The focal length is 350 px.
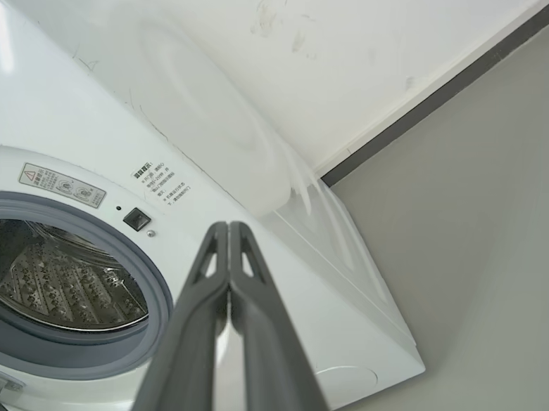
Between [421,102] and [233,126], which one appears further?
[421,102]

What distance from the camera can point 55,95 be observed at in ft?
0.857

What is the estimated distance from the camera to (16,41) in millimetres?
237

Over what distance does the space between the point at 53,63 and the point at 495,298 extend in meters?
0.644

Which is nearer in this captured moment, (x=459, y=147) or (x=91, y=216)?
(x=91, y=216)

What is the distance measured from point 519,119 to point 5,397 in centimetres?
106.6

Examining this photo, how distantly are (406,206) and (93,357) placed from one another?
0.689 m

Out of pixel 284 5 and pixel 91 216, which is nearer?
pixel 91 216

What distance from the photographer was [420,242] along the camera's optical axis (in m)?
0.724

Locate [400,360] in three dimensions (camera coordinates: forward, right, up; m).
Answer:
(0.513, 0.178, -0.220)

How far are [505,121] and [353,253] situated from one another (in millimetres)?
442

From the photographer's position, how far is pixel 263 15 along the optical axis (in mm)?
813

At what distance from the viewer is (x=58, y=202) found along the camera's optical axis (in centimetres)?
33.6

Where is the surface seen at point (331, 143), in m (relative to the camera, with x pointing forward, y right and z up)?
(1.000, 0.154, 0.172)

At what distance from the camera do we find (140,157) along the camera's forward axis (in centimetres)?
29.8

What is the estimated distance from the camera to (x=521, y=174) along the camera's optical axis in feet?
2.213

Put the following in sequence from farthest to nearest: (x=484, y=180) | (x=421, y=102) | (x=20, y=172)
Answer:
1. (x=421, y=102)
2. (x=484, y=180)
3. (x=20, y=172)

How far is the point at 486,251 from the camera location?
2.048 ft

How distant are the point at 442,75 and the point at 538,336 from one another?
641mm

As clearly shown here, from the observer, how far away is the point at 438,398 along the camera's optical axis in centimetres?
51.9

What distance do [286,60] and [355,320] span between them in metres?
0.659

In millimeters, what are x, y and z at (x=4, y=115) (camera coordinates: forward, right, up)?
(264, -227, 77)

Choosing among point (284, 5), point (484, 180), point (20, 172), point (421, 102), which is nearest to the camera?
point (20, 172)
